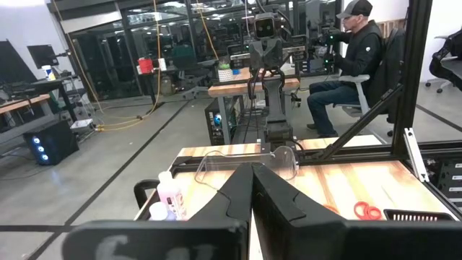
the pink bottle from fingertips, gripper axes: 14.9 cm left, 23.7 cm down and 33.7 cm forward
